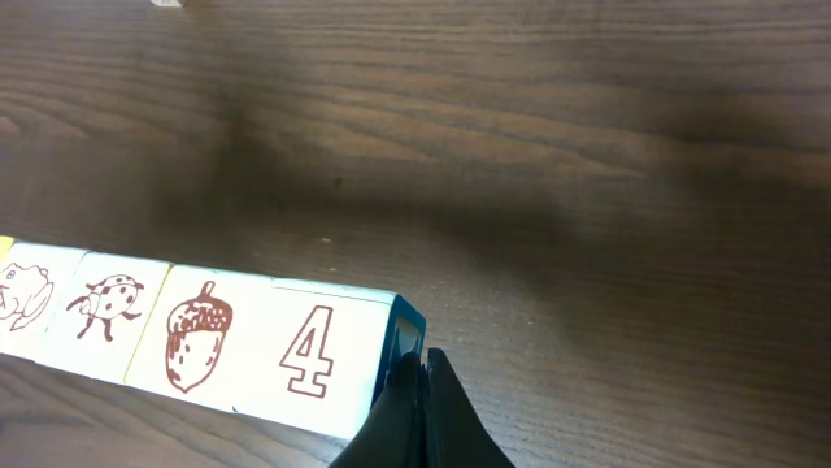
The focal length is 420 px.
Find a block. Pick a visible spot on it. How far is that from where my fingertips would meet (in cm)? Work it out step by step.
Where the fingertips would meet: pixel (410, 387), depth ≈ 9.5 cm
Block: pixel (101, 313), depth ≈ 10.8 cm
Forward = object depth − fingertip depth = 10.8 − 9.5 = 1.3 cm
Right of the fingertips ≈ -8.0 cm
Down from the fingertips ≈ -1.4 cm
Distance = √(forward² + right² + down²) = √(1.3² + (-8.0)² + (-1.4)²) = 8.2 cm
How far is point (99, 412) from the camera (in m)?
0.247
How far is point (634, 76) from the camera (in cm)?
21.8
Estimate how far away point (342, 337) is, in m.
0.090
